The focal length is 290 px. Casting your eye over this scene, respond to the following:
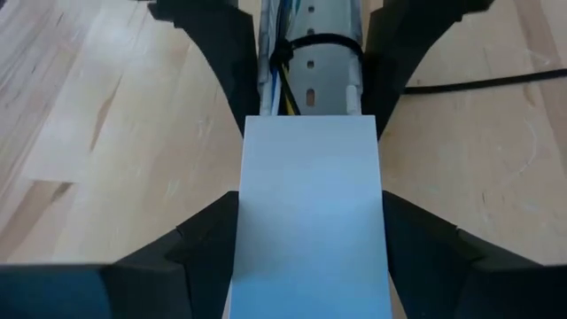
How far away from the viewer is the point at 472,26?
0.597 feet

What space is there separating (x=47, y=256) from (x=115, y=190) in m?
0.05

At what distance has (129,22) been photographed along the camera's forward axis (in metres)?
0.22

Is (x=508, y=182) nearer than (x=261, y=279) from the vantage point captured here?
No

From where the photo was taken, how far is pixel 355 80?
4.60 inches

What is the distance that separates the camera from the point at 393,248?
0.09m

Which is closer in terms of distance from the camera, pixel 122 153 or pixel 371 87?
pixel 371 87

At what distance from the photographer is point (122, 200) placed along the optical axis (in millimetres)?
163

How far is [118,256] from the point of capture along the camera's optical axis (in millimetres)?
150

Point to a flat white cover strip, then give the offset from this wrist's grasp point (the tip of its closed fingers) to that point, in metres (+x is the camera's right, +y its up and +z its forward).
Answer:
(309,213), offset (-0.002, 0.001, -0.017)

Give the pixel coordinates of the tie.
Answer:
[330, 38]

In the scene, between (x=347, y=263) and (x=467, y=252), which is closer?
(x=467, y=252)

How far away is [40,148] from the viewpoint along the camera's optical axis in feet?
0.61

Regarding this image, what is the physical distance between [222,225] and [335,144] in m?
0.05

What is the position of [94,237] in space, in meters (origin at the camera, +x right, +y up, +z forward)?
(-0.104, -0.043, 0.156)

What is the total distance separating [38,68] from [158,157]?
138 millimetres

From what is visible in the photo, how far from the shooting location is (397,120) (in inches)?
6.39

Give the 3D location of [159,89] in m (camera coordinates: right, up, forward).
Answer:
(-0.084, 0.047, 0.193)

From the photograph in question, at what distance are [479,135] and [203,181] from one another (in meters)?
0.15
